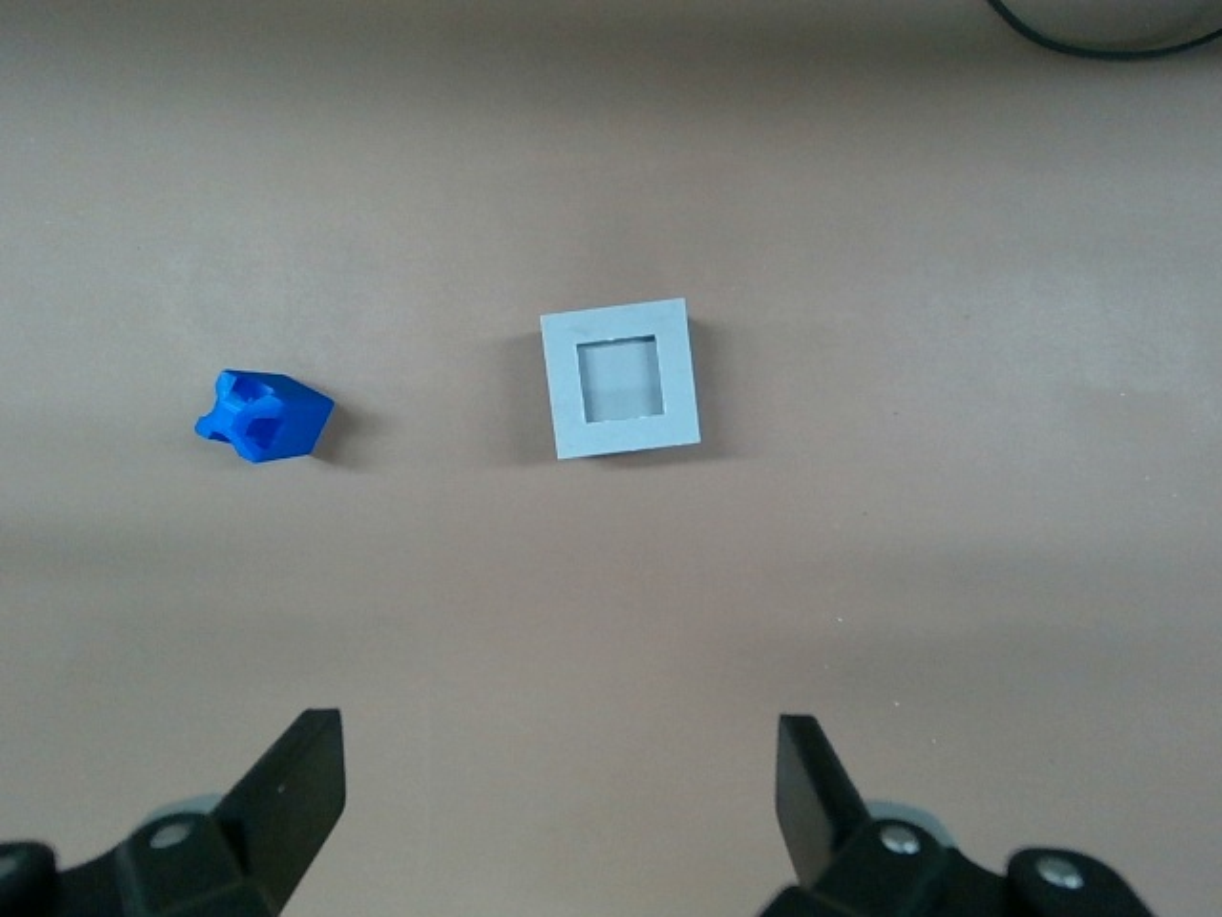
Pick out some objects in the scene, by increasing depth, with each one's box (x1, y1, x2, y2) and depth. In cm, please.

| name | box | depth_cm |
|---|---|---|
| blue plastic block | [195, 369, 334, 462] | 45.4 |
| blue plastic block | [540, 298, 701, 458] | 47.0 |

